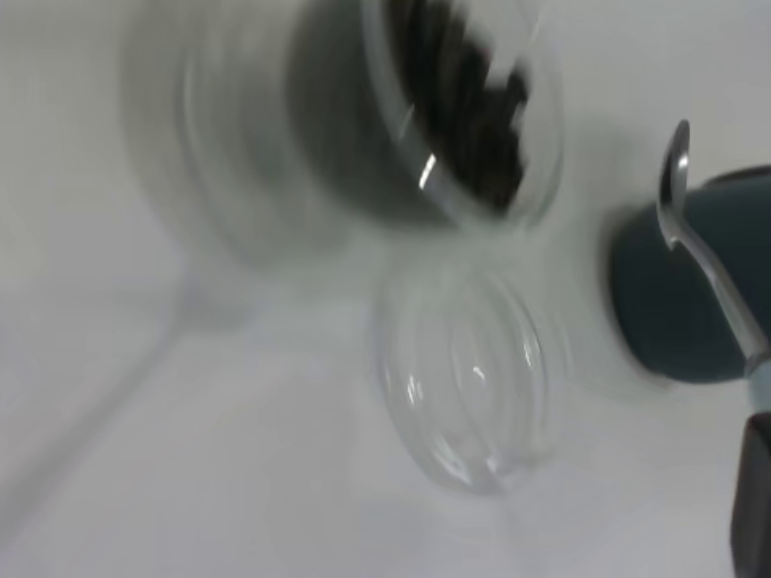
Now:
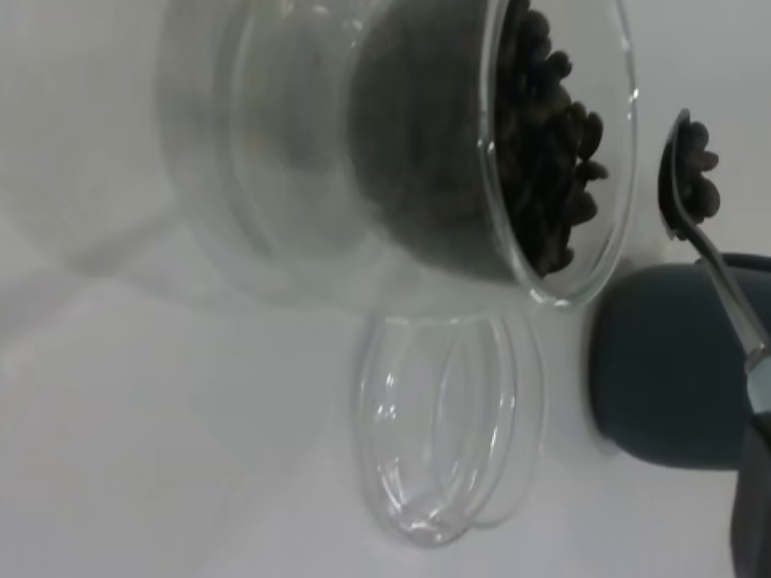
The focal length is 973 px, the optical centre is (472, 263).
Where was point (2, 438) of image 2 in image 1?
[87, 458]
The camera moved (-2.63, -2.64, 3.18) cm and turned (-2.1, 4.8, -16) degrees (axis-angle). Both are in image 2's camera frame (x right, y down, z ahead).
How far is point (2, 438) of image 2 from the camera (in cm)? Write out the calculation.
In image 1: (87, 458)
Lens distortion: small
With the camera's turn undone = (87, 458) rotated by (2.1, -4.8, 16) degrees = (-44, 300)
Disparity in y = 300 - 438 = -138 px
Pixels from centre = 300 - 263 = 37 px
Depth = (focal length * move down - pixels from centre * move ahead) / disparity = (973 * (-2.64) - 37 * 3.18) / (-138) = (-2568.72 - 117.66) / (-138) = -2686.38 / (-138) = 19.5 cm
